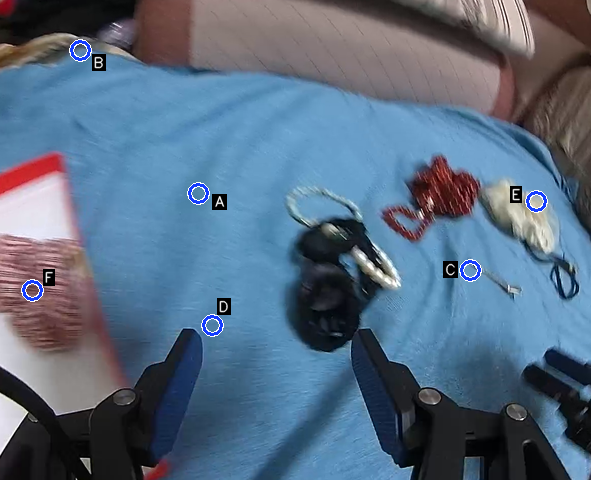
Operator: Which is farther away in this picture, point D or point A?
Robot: point A
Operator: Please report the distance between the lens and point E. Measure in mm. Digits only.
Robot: 337
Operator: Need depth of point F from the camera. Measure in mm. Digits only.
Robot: 132
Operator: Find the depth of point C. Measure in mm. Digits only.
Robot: 277
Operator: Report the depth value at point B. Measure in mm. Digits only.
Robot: 322
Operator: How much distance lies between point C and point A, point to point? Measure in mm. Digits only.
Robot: 266
